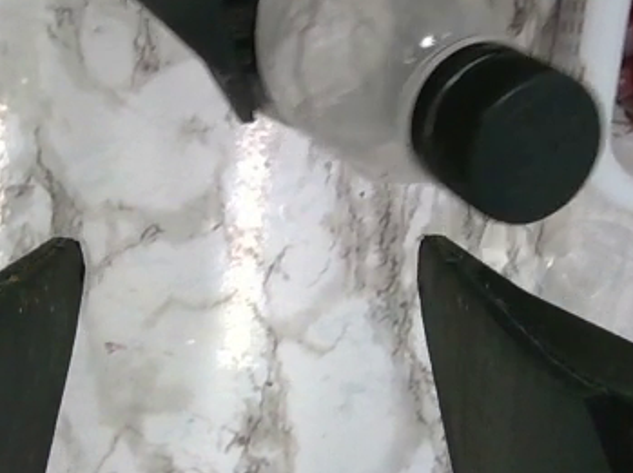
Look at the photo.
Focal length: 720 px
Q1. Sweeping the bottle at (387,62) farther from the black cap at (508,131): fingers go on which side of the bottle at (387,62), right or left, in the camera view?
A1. Right.

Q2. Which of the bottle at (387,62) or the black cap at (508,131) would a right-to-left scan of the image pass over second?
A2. The bottle.

